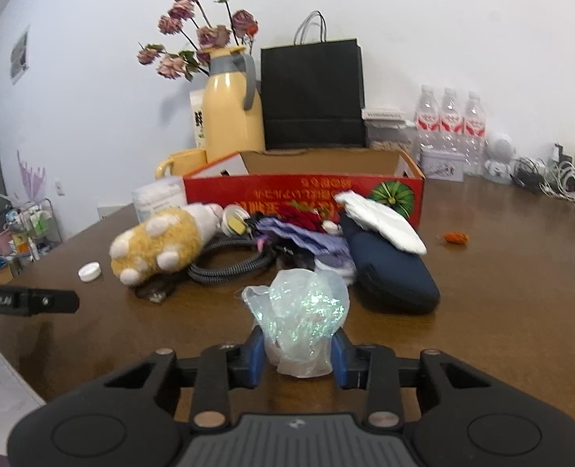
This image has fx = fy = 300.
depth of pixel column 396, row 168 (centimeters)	52.7
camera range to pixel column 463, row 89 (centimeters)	60.9
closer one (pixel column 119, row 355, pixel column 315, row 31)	pixel column 119, row 355
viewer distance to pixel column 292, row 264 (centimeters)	28.6
